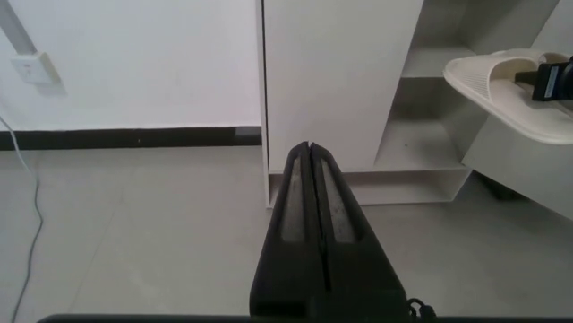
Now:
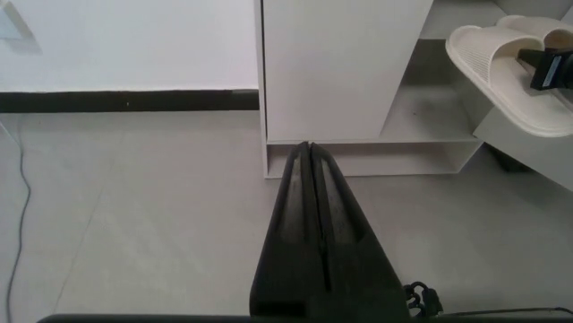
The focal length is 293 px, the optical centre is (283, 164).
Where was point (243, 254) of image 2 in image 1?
[245, 281]
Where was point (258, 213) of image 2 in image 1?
[260, 242]
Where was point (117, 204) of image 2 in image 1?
[125, 233]
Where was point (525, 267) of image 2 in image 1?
[525, 293]
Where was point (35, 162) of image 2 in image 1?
[49, 195]
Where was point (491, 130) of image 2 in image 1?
[478, 158]
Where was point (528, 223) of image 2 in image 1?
[525, 249]
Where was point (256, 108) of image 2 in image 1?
[259, 142]
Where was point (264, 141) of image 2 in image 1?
[266, 171]
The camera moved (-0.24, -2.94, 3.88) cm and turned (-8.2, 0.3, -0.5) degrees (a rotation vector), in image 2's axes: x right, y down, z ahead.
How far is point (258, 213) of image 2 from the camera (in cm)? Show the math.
Match in image 1: (260, 242)
Lens distortion: small
With the camera's turn undone = (260, 242) rotated by (8.2, -0.3, 0.5) degrees = (259, 198)
Shift in y = 198 - 213 = -15 px
Pixels from centre = 198 - 164 = 34 px
Depth = (focal length × move down - pixels from centre × move ahead) / shift = (293 × (-2.94) - 34 × 3.88) / (-15) = (-861.42 - 131.92) / (-15) = -993.34 / (-15) = 66.2 cm
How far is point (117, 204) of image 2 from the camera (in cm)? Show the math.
Match in image 1: (125, 233)
Lens distortion: small
With the camera's turn undone = (125, 233) rotated by (8.2, -0.3, 0.5) degrees = (126, 189)
Shift in y = 189 - 204 = -15 px
Pixels from centre = 189 - 164 = 25 px
Depth = (focal length × move down - pixels from centre × move ahead) / shift = (293 × (-2.94) - 25 × 3.88) / (-15) = (-861.42 - 97) / (-15) = -958.42 / (-15) = 63.9 cm
